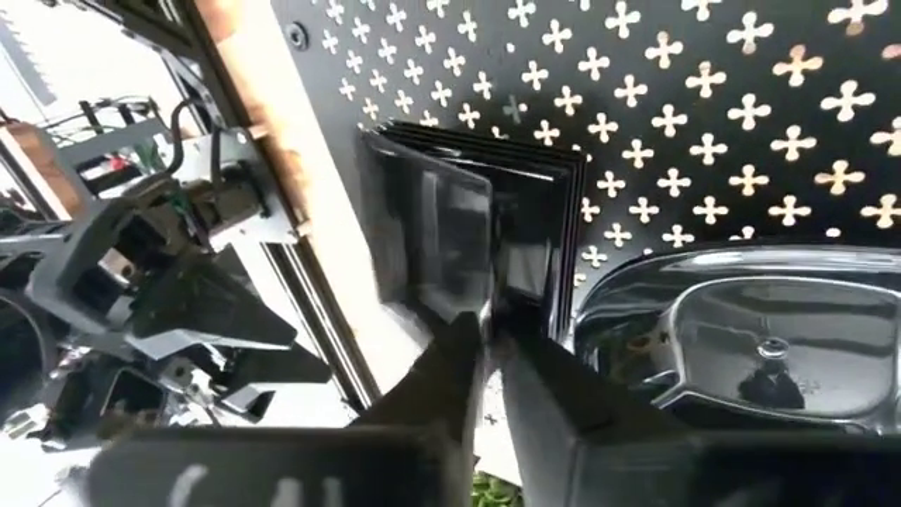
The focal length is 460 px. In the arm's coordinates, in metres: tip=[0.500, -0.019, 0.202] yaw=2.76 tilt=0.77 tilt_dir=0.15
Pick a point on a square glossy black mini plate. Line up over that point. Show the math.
Square glossy black mini plate: at (451, 211)
Spot straight below the gripper: (553, 277)
Offset right in the picture ≈ -0.030 m
Offset up in the picture ≈ 0.013 m
Picture right, in the arm's axes = (cos(yaw), sin(yaw)) = (cos(2.76), sin(2.76)) = (-0.928, 0.372)
Picture up, in the arm's axes = (-sin(yaw), cos(yaw)) = (-0.372, -0.928)
Move = offset right × picture right + offset up × picture up = -0.030 × (-0.928, 0.372) + 0.013 × (-0.372, -0.928) = (0.023, -0.023) m
New position = tip + move = (0.500, -0.019) + (0.023, -0.023) = (0.523, -0.042) m
Distance to move = √(0.023² + (-0.023)²) = 0.033 m
Lined up to begin with (within 0.02 m)? 0.033 ≥ 0.02, so no
